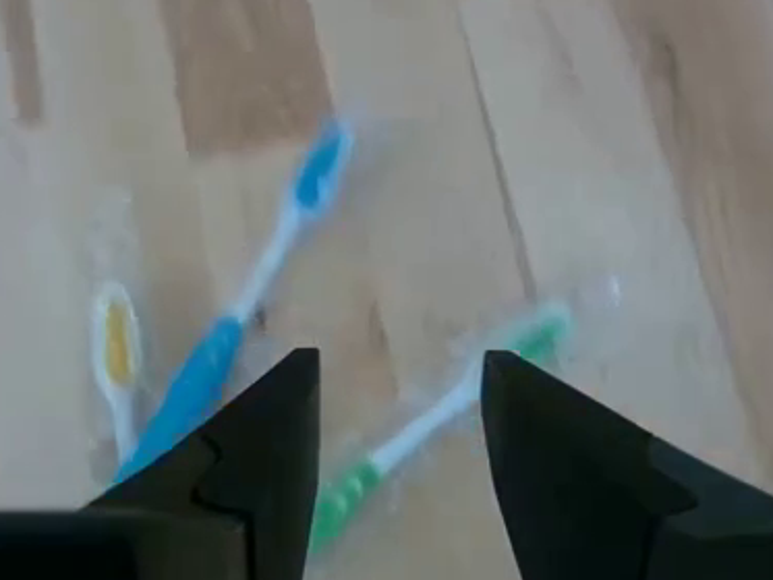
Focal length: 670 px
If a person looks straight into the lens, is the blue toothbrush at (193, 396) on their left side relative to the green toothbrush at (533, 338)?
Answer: no
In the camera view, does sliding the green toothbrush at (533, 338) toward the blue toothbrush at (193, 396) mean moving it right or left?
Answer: left
